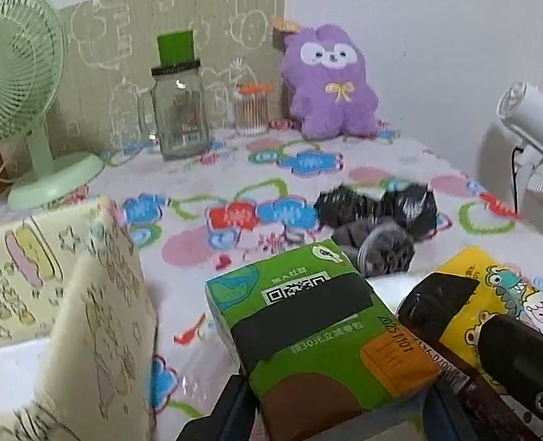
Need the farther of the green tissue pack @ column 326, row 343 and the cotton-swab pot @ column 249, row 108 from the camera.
The cotton-swab pot

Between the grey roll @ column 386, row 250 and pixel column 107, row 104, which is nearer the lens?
The grey roll @ column 386, row 250

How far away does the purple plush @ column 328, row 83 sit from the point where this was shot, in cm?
Approx. 56.8 cm

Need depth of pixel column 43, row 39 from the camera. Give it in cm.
Approx. 39.3 cm

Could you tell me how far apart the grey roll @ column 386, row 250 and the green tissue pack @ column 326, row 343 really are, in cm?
Approx. 16.2 cm

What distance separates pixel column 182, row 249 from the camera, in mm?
Approx. 347 mm

